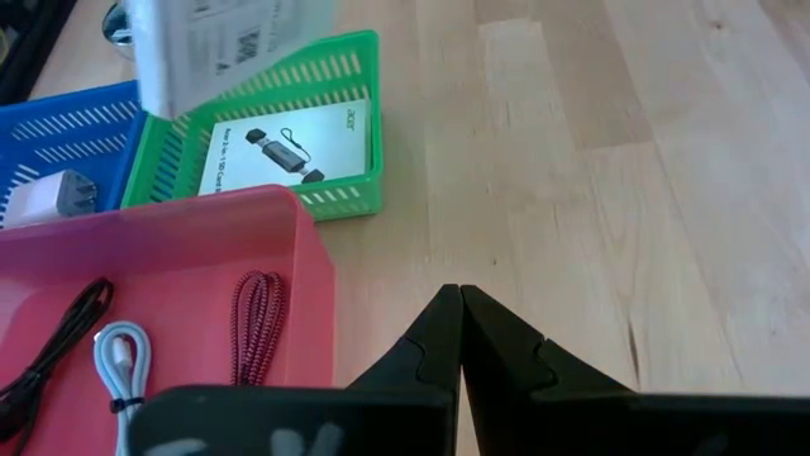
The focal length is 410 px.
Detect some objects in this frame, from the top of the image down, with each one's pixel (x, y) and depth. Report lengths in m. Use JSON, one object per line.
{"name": "blue plastic basket", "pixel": [94, 133], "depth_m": 0.309}
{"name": "white package", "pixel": [325, 142], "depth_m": 0.273}
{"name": "green plastic basket", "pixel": [168, 164], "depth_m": 0.262}
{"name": "white power adapter", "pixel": [67, 193], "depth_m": 0.287}
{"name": "pink plastic bin", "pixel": [175, 269], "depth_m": 0.267}
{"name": "dark red braided cable", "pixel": [258, 307], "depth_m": 0.243}
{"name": "black cable", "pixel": [61, 336], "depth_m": 0.251}
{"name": "white cable", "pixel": [112, 354], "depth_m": 0.236}

